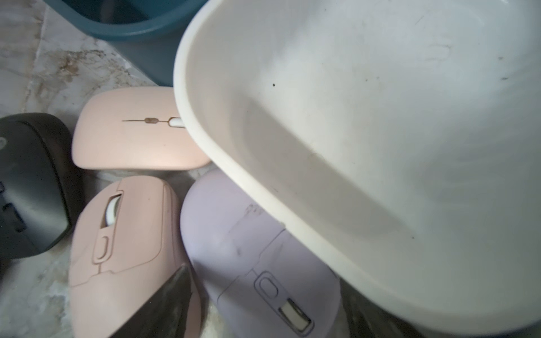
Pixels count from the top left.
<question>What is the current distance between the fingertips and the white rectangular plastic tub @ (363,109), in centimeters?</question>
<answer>approx. 12.2 centimeters</answer>
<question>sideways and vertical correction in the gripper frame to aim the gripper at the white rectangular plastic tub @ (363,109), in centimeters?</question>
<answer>6.9 centimeters to the right and 6.2 centimeters up</answer>
